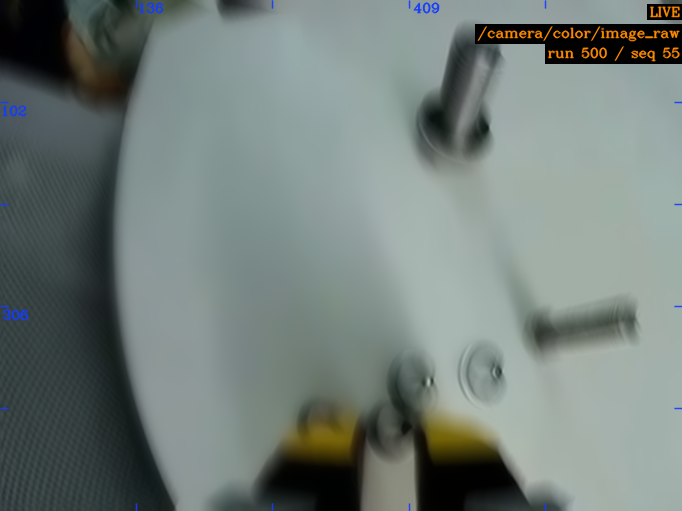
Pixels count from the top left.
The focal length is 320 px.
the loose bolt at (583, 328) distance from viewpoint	0.085 m
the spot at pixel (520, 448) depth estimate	0.109 m
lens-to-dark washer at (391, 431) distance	0.118 m
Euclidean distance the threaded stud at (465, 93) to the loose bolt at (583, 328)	0.103 m
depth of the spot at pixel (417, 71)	0.188 m
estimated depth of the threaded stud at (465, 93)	0.111 m
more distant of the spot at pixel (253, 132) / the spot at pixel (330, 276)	the spot at pixel (253, 132)
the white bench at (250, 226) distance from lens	0.156 m
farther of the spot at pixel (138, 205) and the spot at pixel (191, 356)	the spot at pixel (138, 205)
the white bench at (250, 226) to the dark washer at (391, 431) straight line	0.118 m
